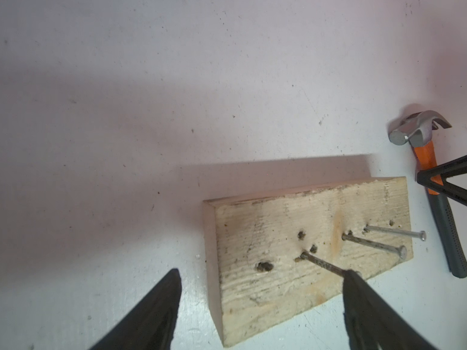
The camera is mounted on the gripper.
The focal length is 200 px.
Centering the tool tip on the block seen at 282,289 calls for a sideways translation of 1.5 centimeters to the right.
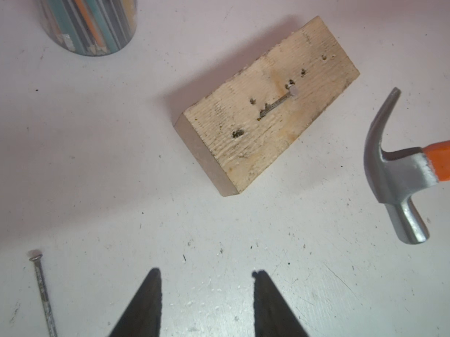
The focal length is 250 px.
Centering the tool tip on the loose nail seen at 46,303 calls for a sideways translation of 11.4 centimeters to the left.
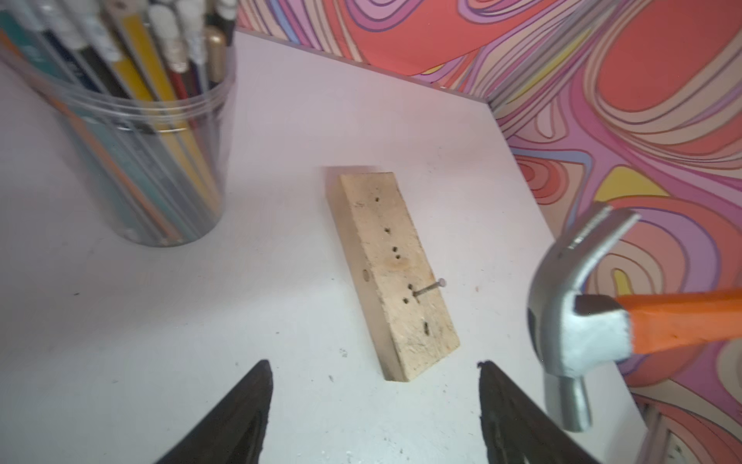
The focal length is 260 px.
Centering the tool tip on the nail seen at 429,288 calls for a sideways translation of 6.3 centimeters to the right.
